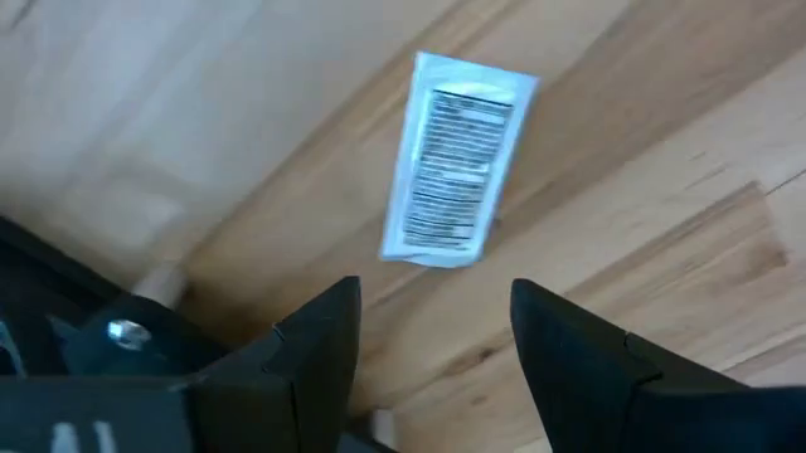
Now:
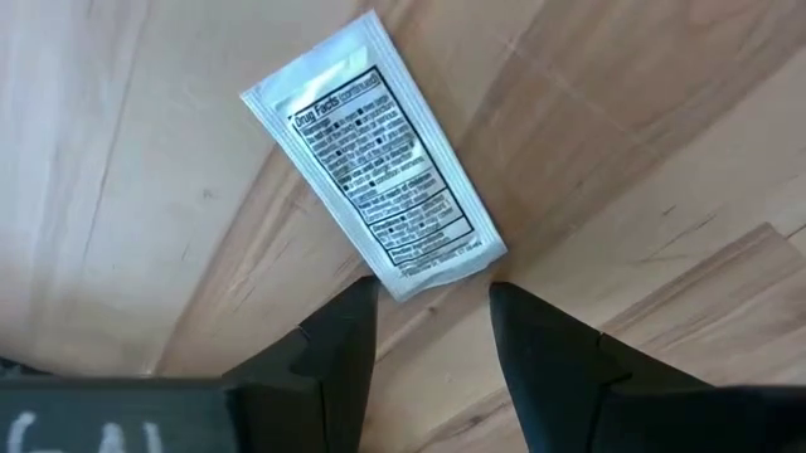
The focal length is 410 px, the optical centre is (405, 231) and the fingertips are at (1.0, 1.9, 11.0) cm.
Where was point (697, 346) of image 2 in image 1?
[679, 291]
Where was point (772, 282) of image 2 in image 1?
[745, 235]
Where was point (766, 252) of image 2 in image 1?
[749, 206]
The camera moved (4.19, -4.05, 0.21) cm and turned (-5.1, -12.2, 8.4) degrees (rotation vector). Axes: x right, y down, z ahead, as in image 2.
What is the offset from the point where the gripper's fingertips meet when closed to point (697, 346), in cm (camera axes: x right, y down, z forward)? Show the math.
In image 1: (679, 291)
Lens distortion: small
Corrected for the turn = (679, 291) rotated by (5.1, 12.2, -8.4) degrees = (831, 207)
Disparity in y = 207 - 346 = -139 px
Pixels from centre = 207 - 231 = -24 px
Depth = (focal length × move down - pixels from centre × move ahead) / disparity = (410 × (-4.05) - (-24) × 0.21) / (-139) = (-1660.5 - (-5.04)) / (-139) = -1655.46 / (-139) = 11.9 cm
Right of the camera = (x - centre x) × depth / focal length = (697 - 405) × 11.9 / 410 = 8.5 cm
Down from the camera = (y - centre y) × depth / focal length = (346 - 231) × 11.9 / 410 = 3.3 cm
From the fingertips = (right, down, depth) - fingertips = (8.5, 3.3, 11.9) - (1.0, 1.9, 11.0) = (7.5, 1.4, 0.9) cm
Between the fingers? no
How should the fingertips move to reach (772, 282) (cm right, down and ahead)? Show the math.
In image 1: (745, 235)
Lens distortion: small
Corrected for the turn = (745, 235) rotated by (5.1, 12.2, -8.4) degrees = (925, 125)
Disparity in y = 125 - 282 = -157 px
Pixels from centre = 125 - 231 = -106 px
Depth = (focal length × move down - pixels from centre × move ahead) / disparity = (410 × (-4.05) - (-106) × 0.21) / (-157) = (-1660.5 - (-22.26)) / (-157) = -1638.24 / (-157) = 10.4 cm
Right of the camera = (x - centre x) × depth / focal length = (772 - 405) × 10.4 / 410 = 9.3 cm
Down from the camera = (y - centre y) × depth / focal length = (282 - 231) × 10.4 / 410 = 1.3 cm
From the fingertips = (right, down, depth) - fingertips = (9.3, 1.3, 10.4) - (1.0, 1.9, 11.0) = (8.3, -0.6, -0.6) cm
Between the fingers? no
